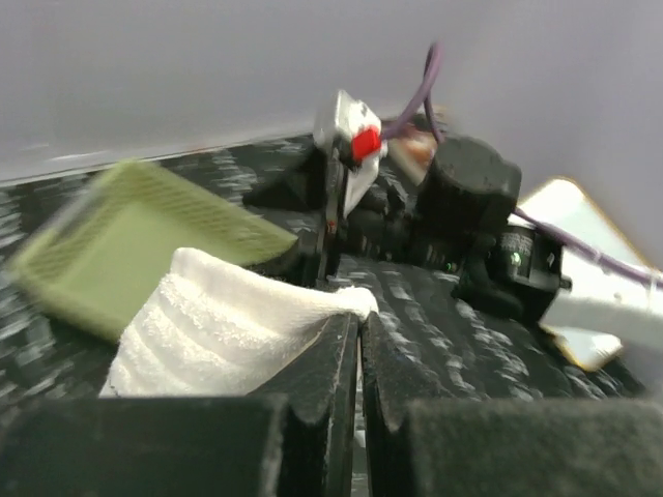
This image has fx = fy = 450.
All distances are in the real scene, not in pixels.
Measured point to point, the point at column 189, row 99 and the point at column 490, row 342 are 620 mm apart.
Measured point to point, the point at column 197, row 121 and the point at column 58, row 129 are 195 mm apart.
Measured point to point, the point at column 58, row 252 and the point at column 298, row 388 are 581 mm apart.
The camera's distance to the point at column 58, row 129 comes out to 637 mm.
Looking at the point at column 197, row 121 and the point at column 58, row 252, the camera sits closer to the point at column 58, row 252.
